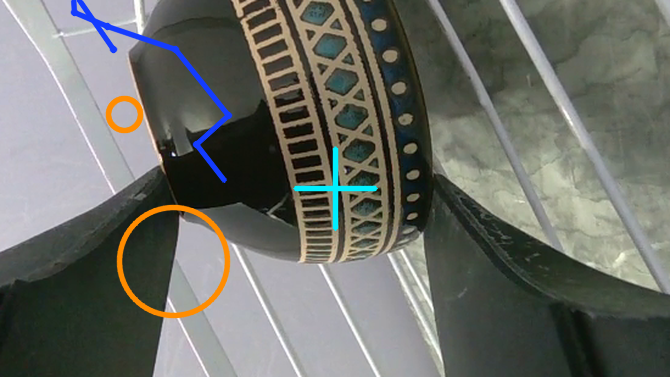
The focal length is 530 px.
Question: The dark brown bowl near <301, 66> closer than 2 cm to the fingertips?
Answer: no

